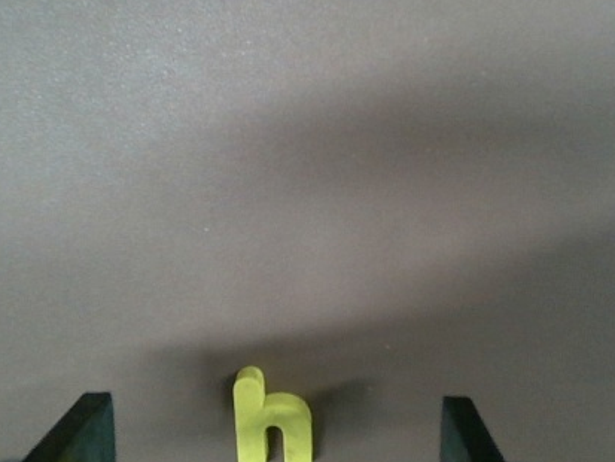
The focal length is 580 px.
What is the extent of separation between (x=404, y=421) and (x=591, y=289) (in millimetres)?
71

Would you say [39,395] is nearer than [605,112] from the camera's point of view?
No

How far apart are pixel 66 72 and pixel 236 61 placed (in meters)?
0.050

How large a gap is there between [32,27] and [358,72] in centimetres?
9.5

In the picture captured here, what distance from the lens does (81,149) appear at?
0.172 m

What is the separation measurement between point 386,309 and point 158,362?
7.4 cm

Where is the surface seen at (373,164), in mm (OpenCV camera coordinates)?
(19, -19, 168)

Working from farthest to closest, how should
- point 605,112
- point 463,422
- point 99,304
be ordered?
point 99,304, point 605,112, point 463,422

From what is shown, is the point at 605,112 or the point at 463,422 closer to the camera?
the point at 463,422

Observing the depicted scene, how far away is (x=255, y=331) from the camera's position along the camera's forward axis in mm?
182

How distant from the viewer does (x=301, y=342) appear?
0.596 ft

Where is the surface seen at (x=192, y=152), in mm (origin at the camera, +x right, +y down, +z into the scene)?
(-34, -23, 171)

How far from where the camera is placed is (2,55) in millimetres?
167

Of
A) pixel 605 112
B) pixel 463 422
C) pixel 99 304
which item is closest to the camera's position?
pixel 463 422

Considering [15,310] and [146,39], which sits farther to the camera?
[15,310]

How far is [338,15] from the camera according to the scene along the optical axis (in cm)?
15.9

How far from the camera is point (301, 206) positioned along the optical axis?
0.565 feet

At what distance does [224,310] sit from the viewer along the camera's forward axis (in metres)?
0.181

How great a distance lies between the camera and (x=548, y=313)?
17.5cm

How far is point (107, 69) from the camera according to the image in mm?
167

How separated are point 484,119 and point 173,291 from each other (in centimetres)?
10.7

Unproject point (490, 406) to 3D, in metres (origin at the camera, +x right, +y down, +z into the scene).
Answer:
(0.058, 0.055, 0.183)

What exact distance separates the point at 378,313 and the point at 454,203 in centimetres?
4.1
